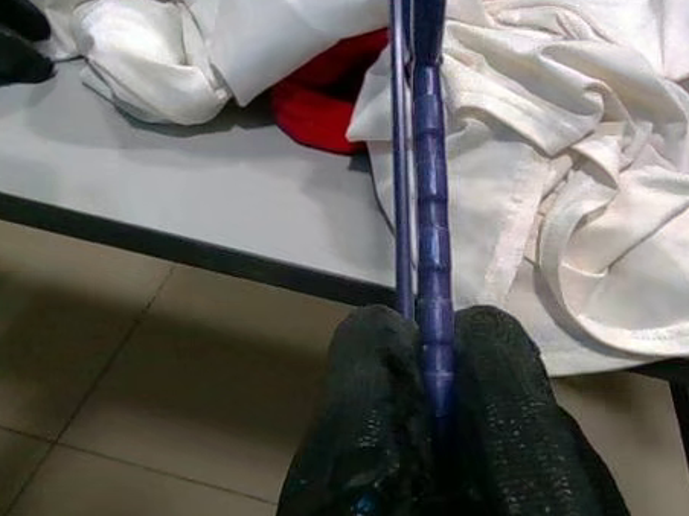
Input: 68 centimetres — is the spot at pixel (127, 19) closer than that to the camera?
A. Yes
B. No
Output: A
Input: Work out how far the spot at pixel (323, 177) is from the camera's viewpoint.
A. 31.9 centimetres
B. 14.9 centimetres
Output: A
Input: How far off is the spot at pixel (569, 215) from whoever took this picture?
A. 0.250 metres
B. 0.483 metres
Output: A
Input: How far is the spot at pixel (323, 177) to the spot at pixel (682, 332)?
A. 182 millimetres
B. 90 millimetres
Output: A
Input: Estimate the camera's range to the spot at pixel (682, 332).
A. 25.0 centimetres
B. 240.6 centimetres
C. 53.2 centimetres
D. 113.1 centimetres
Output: A
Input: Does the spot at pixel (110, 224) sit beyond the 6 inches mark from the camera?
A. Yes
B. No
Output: A
